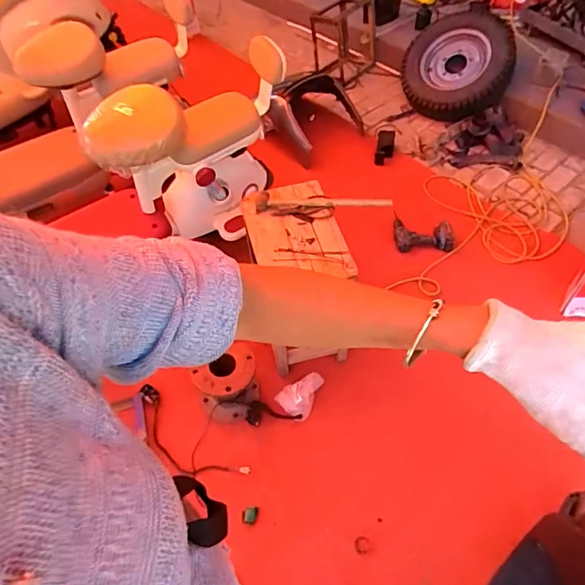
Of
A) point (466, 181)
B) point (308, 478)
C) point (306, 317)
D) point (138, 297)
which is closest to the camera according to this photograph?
point (138, 297)

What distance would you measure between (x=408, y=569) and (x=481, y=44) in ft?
7.68

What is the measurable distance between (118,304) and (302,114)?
104.57 inches

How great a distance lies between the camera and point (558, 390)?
278mm

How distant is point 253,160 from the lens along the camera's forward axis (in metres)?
1.76

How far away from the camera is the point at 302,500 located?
4.336 ft

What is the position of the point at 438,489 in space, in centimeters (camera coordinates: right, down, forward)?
(40.3, 54.4, 127.4)

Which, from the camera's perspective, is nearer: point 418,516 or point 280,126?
point 418,516

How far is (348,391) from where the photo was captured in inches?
58.46

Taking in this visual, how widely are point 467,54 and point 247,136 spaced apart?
4.834ft

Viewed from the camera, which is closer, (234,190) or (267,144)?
(234,190)

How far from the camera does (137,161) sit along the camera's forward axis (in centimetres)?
130.6

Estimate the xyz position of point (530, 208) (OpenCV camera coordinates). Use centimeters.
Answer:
(104.2, -36.9, 202.1)

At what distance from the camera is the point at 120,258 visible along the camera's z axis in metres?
0.28

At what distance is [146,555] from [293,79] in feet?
8.17

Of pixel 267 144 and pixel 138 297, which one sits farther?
pixel 267 144

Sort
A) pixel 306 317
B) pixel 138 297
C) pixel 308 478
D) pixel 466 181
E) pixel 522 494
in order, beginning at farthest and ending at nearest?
1. pixel 466 181
2. pixel 308 478
3. pixel 522 494
4. pixel 306 317
5. pixel 138 297

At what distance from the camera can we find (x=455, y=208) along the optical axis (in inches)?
81.80

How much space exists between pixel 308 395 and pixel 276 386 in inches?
5.66

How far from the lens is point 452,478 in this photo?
127.3 centimetres

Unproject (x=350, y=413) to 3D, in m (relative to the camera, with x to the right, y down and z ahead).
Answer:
(0.182, 0.378, 1.447)

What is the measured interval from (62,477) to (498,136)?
257.6 centimetres

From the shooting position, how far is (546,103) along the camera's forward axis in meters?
2.29
